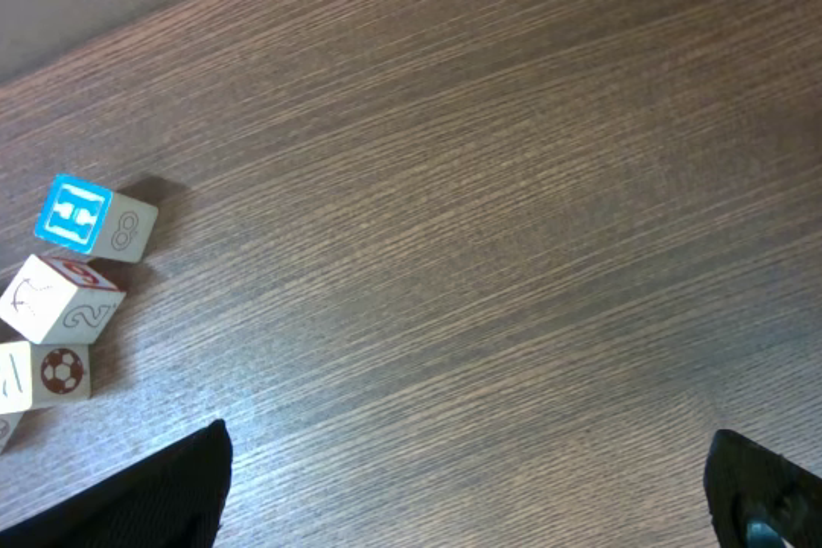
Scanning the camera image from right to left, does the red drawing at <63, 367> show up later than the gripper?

yes

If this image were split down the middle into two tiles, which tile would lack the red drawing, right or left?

right

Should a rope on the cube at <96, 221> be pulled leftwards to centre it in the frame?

no

